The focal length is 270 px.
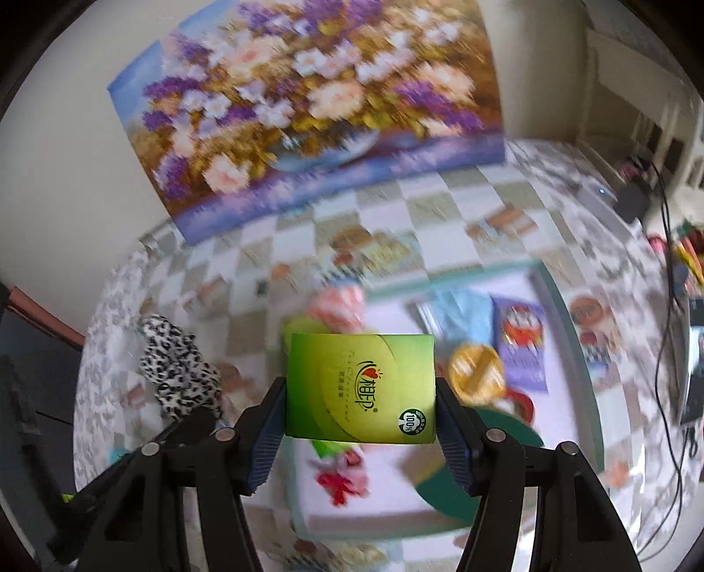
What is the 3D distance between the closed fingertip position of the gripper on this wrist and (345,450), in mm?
128

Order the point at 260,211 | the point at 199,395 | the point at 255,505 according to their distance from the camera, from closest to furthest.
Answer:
the point at 199,395 < the point at 255,505 < the point at 260,211

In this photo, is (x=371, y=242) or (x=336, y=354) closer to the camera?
(x=336, y=354)

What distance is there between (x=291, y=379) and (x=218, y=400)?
0.081 m

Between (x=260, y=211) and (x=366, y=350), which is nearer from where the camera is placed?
(x=366, y=350)

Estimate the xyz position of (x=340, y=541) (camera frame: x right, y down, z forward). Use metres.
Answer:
(-0.016, 0.231, 0.196)

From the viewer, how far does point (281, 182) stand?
0.379 metres

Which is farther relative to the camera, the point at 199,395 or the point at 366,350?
the point at 199,395

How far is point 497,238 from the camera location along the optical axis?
0.294 meters

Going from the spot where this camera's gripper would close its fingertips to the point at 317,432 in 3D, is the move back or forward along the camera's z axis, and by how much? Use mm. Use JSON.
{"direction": "back", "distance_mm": 28}

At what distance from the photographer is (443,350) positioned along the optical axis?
0.793 feet

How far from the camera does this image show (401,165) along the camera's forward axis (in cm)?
36.2

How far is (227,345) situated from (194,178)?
28.6cm

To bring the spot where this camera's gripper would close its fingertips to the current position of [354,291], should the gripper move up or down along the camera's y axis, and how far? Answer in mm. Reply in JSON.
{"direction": "up", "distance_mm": 54}

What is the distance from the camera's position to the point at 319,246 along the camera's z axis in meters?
0.357

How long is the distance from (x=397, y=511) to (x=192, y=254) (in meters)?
0.524

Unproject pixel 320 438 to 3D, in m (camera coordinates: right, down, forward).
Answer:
(-0.015, 0.052, 0.100)

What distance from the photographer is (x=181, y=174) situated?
0.344 m

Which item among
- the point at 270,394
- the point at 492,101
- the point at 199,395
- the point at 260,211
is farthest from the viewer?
the point at 260,211

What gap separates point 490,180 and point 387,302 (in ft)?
0.830

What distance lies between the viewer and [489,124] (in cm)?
29.9

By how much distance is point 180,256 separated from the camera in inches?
18.10

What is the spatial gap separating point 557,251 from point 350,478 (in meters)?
0.344

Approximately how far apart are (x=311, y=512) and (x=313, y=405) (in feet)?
0.656

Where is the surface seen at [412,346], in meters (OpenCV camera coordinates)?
(0.023, 0.015, 0.109)

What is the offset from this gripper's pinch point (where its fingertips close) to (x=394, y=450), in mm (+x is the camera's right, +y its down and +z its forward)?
(34, 94, 96)

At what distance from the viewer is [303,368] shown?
111 millimetres
